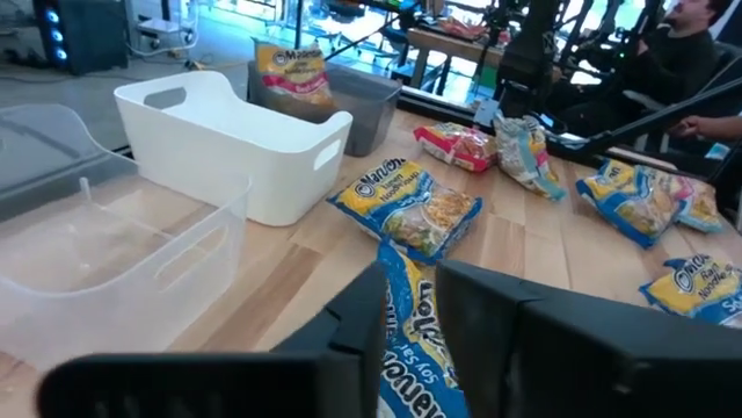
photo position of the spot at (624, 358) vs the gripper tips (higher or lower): lower
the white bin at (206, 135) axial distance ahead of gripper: 22.3 centimeters
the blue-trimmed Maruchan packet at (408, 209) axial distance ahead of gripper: 24.3 centimeters
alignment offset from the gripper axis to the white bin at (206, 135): 15.3 centimeters left, then 0.9 centimeters up
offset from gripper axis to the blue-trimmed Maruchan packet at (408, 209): 2.1 centimeters right, then 6.4 centimeters down
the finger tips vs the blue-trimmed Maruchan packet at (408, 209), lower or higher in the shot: lower
